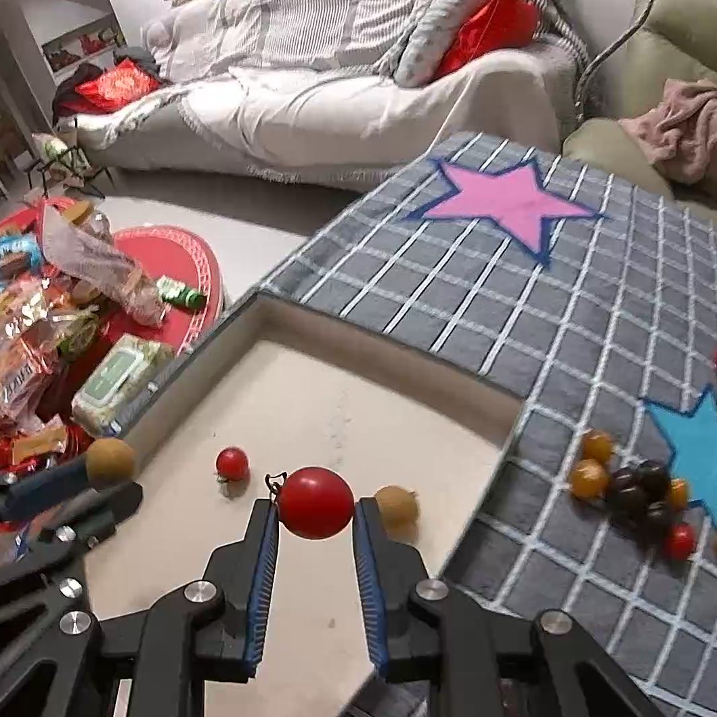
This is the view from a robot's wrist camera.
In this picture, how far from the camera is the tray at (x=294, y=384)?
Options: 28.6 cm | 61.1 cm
28.6 cm

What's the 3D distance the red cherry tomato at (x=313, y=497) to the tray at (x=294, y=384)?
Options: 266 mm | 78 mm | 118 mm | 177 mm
177 mm

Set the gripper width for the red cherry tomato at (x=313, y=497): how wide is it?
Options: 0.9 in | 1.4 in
0.9 in

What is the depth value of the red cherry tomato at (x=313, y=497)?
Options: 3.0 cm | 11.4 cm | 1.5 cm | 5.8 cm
11.4 cm

